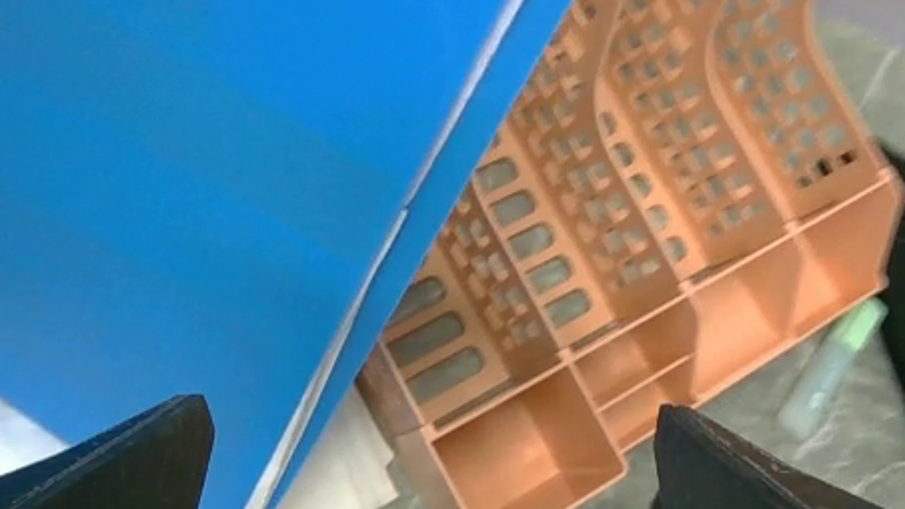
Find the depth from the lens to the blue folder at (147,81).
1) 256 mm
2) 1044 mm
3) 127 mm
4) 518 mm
1) 256 mm
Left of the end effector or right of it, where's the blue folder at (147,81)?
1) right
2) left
2) left
